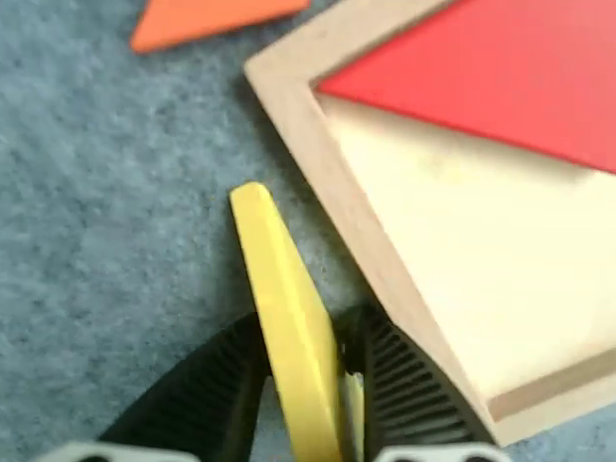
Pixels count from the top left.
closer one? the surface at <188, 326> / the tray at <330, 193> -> The tray at <330, 193>.
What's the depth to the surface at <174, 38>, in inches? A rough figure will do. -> Approx. 3 inches.
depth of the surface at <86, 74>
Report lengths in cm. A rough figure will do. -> Approx. 9 centimetres.
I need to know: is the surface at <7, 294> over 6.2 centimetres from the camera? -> Yep.
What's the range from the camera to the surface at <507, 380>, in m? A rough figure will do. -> Approx. 0.11 metres.
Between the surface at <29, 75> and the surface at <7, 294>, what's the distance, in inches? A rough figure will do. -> Approx. 2 inches.
